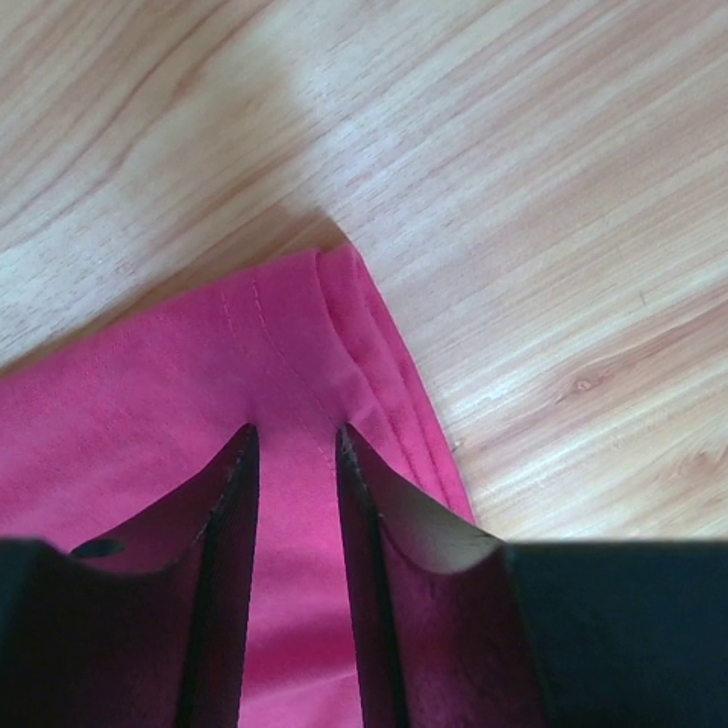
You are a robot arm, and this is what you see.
Query: Relative to where the hand is now, is the cloth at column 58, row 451 left or right?
Result: Left.
